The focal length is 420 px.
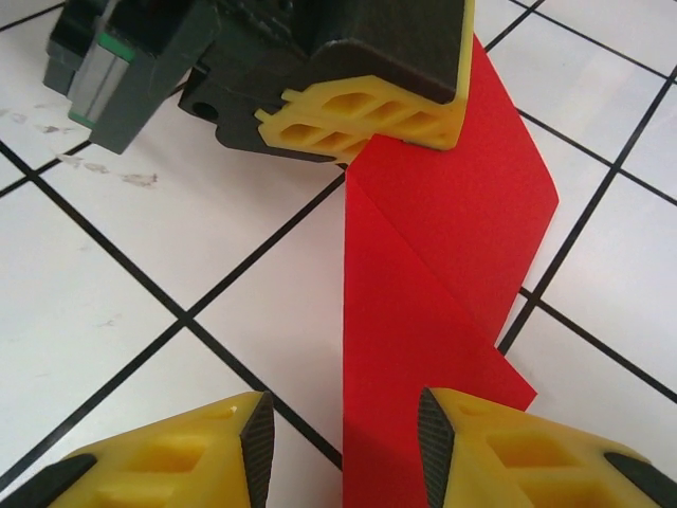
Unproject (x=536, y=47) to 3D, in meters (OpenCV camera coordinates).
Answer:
(0.126, -0.134, 0.263)

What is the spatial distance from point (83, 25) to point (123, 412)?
0.12 m

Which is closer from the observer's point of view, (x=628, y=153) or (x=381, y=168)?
(x=381, y=168)

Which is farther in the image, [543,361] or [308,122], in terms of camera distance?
[543,361]

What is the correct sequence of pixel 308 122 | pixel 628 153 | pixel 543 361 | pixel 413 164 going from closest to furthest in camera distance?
pixel 308 122 → pixel 413 164 → pixel 543 361 → pixel 628 153

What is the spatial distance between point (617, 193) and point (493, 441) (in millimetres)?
192

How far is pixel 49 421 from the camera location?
136 millimetres

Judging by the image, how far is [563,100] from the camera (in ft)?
0.79

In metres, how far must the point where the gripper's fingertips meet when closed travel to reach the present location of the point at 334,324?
0.07

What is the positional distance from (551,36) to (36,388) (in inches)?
13.15

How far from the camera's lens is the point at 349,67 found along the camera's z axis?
0.252 ft

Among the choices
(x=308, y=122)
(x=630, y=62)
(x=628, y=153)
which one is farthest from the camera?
(x=630, y=62)

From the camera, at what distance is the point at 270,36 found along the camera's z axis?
0.07m

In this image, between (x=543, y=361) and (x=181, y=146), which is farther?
(x=181, y=146)

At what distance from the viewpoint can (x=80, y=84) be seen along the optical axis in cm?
8.9

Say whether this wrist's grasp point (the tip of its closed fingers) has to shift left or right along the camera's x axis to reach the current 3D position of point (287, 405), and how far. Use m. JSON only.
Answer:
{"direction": "left", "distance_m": 0.020}

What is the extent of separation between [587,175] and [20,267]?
0.858 ft

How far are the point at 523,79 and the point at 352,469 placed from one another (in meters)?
0.23

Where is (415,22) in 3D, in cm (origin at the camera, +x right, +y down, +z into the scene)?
(1.5, -4.7, 8.2)

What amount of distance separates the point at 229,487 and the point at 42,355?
0.12 meters

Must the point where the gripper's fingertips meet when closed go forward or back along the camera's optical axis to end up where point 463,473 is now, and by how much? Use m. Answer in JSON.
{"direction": "back", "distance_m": 0.030}

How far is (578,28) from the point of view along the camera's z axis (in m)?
0.28

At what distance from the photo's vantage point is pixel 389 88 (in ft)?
0.28

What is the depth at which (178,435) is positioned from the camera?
7.1 centimetres

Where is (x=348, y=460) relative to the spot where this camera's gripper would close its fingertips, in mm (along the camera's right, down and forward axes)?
(1, 27, 34)

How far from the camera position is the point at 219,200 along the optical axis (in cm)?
18.5

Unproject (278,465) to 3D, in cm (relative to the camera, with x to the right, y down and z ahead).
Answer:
(-1.9, 6.8, 13.6)
